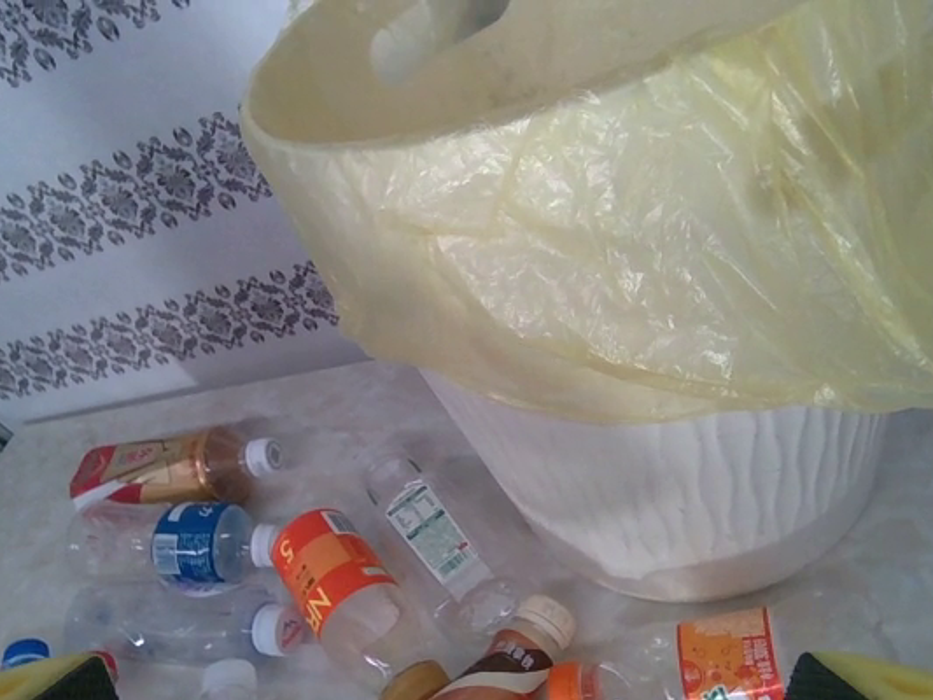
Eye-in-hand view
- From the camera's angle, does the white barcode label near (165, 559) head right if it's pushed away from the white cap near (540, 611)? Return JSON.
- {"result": "no"}
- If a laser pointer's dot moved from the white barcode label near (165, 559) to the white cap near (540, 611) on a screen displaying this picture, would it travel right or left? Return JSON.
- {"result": "right"}
